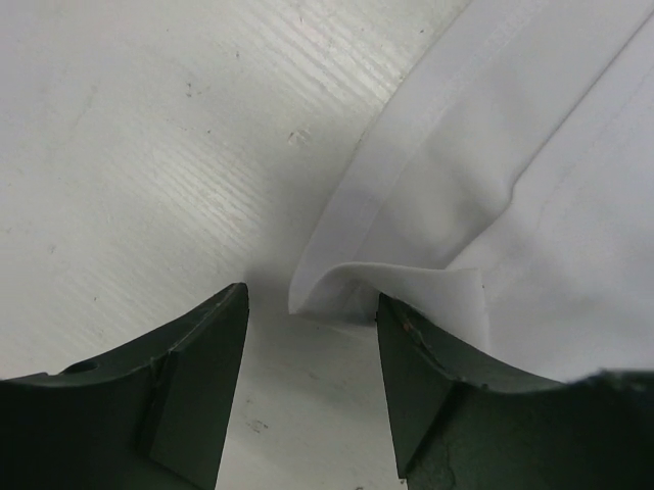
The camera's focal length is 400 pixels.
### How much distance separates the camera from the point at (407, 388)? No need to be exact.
Approximately 9 centimeters.

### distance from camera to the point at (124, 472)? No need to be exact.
Approximately 7 centimeters.

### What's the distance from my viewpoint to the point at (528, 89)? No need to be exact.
Approximately 13 centimeters.

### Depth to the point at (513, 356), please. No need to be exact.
Approximately 15 centimeters.

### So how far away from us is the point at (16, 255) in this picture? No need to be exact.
Approximately 16 centimeters.

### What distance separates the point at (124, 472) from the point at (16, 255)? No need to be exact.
Approximately 13 centimeters.

